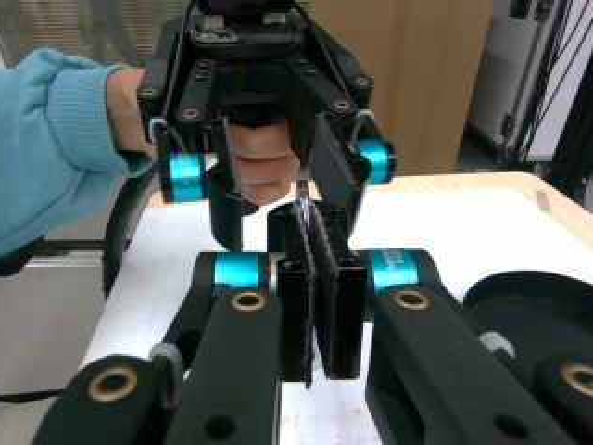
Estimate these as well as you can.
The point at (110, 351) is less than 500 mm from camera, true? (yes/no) Yes
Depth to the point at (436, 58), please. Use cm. 174.8
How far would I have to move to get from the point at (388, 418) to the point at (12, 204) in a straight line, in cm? 32.1
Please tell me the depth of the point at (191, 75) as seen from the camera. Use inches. 6.3
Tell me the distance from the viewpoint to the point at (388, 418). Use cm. 7.2
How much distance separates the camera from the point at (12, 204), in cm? 28.8
